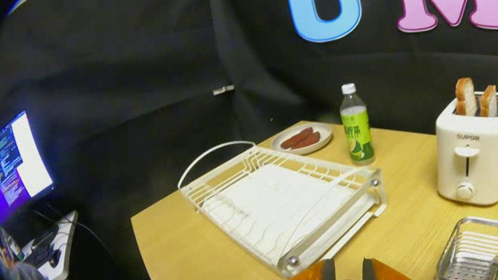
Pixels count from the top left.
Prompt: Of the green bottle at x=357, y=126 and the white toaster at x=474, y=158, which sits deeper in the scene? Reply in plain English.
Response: I'd go with the green bottle.

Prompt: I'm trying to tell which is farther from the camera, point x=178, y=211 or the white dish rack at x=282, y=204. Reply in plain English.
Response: Point x=178, y=211 is deeper.

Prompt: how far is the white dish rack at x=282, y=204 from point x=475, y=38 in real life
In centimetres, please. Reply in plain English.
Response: Straight line: 66.0cm.

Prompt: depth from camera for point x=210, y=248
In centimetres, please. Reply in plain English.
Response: 48.8cm or so.

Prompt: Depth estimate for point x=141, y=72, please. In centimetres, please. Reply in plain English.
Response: That's 104.6cm.

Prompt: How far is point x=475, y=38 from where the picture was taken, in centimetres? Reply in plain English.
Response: Estimated at 41.6cm.

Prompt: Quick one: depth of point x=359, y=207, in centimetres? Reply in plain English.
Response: I'd say 40.7cm.

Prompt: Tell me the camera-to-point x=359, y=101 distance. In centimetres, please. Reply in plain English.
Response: Estimated at 53.1cm.

